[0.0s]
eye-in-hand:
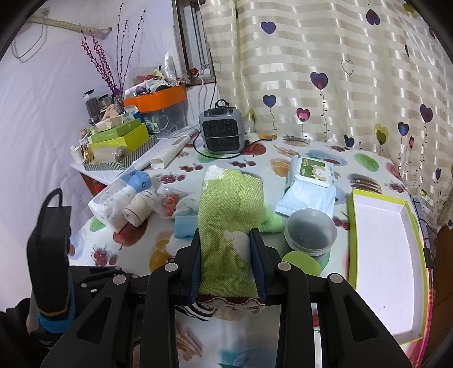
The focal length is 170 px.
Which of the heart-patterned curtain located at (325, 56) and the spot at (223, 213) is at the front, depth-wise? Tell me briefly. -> the spot at (223, 213)
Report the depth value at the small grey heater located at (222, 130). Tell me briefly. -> Estimated at 443 millimeters.
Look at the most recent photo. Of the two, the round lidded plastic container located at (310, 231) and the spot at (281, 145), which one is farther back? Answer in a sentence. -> The spot at (281, 145) is further.
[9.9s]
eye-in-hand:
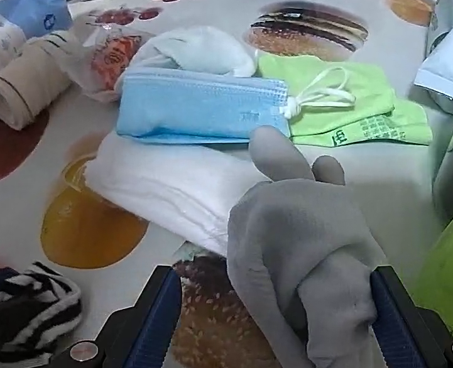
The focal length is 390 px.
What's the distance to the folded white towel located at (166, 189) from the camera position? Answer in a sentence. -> That's 173 millimeters.
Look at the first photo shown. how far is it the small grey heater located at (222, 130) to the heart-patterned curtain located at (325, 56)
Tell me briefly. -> Estimated: 421 millimeters.
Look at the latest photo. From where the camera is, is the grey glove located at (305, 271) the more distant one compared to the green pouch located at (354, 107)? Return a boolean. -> False
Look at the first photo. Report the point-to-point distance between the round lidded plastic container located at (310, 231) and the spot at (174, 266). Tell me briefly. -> Around 175 millimeters, point to point.
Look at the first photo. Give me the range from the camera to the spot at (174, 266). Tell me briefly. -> Approximately 78 millimeters.
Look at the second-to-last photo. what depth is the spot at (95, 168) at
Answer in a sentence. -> I'd estimate 579 millimeters.
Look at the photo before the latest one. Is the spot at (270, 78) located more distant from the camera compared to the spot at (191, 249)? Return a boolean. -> True
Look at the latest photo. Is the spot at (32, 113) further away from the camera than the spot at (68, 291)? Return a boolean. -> True
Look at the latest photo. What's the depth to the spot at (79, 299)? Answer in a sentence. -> The spot at (79, 299) sits about 158 millimeters away.
